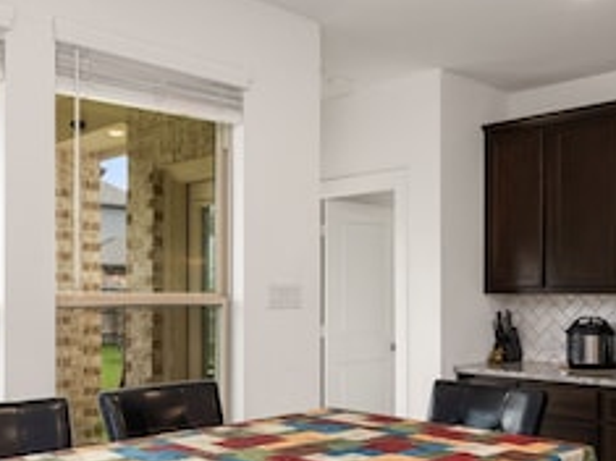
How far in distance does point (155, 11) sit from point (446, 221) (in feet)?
7.08

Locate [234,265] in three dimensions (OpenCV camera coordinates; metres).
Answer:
(-0.33, 0.18, 3.56)

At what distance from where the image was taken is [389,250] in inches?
226

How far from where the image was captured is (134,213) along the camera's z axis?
11.2 feet

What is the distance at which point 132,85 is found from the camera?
326cm

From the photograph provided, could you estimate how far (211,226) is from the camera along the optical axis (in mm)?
3628

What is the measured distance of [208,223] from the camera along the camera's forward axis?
3633 mm

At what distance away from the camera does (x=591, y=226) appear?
4399 mm

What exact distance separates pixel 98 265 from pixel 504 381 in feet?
8.12

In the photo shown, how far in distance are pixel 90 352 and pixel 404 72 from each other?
269 cm

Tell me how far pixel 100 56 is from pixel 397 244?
2335 mm

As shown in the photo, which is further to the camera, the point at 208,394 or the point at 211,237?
the point at 211,237

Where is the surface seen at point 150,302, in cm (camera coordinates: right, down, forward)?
(-67, 32, 332)

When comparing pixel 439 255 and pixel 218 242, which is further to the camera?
pixel 439 255

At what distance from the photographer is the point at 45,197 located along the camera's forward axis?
116 inches

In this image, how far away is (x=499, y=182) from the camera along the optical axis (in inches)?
192

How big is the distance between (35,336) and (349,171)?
282 cm

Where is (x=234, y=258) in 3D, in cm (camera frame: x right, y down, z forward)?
(-33, 14, 356)

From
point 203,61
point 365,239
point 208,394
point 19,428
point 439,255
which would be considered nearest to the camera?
point 19,428

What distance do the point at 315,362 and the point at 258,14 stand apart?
169cm

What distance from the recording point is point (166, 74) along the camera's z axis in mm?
3366

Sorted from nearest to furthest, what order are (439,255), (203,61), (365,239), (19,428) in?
(19,428) < (203,61) < (439,255) < (365,239)

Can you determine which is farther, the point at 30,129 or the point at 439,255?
the point at 439,255
